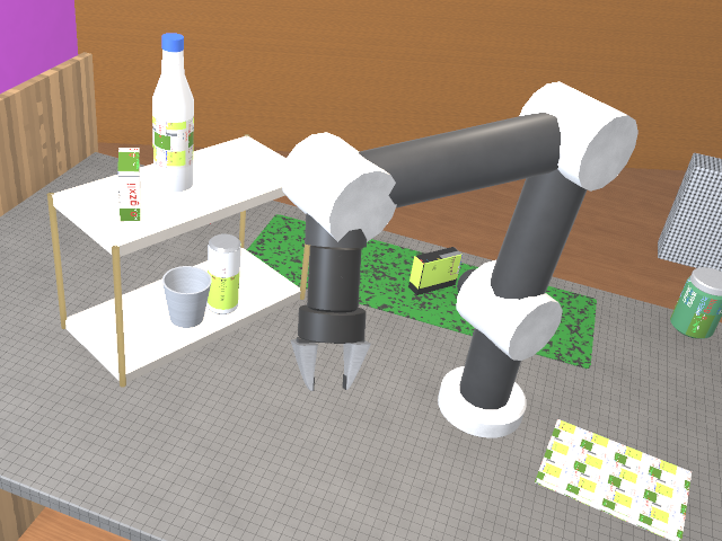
closer one (the cup @ (x=186, y=304), the box @ (x=129, y=184)) = box
the jar @ (x=702, y=302) depth value (feet) = 5
point (x=296, y=313) z-depth (feet) = 5
depth to point (x=565, y=494) (feet) = 4
range to point (x=707, y=269) (feet) = 5
